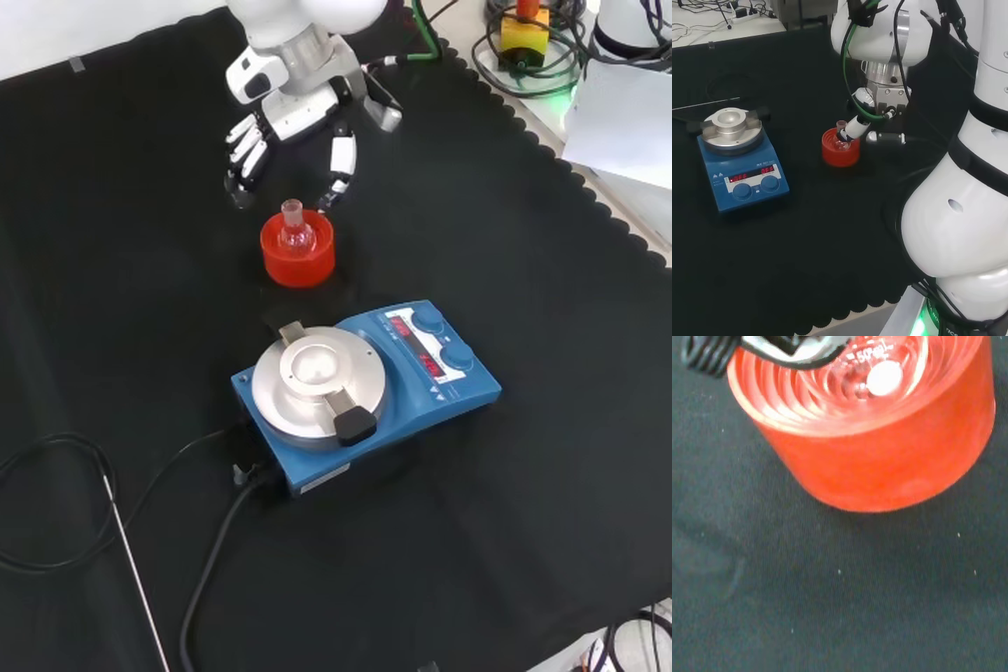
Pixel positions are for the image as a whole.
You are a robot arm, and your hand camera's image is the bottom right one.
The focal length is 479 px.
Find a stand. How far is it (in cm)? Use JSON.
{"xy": [886, 459], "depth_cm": 15.7}
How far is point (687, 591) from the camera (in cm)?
18.6
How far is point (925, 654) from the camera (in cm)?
15.3
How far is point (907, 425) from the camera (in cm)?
14.7
